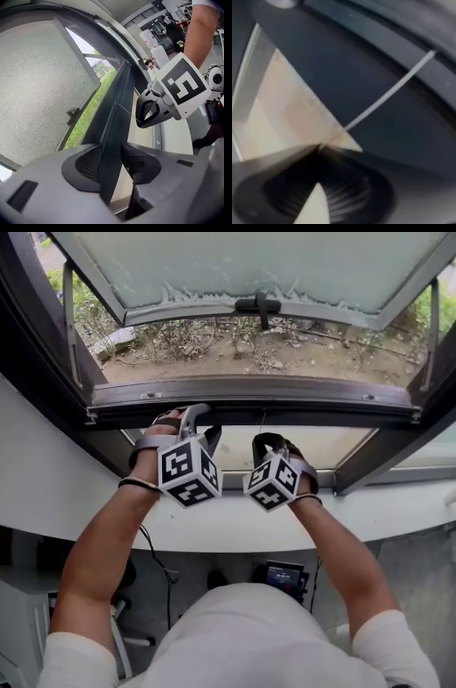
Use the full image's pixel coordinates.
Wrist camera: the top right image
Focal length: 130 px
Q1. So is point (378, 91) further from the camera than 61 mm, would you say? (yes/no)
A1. yes

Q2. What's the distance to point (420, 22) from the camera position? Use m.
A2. Roughly 0.066 m.

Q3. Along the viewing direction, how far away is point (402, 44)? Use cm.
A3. Roughly 7.4 cm.

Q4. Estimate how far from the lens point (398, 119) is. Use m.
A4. Looks like 0.093 m.

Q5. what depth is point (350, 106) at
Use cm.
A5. It's about 11.1 cm away.

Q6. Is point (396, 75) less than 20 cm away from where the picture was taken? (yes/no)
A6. yes

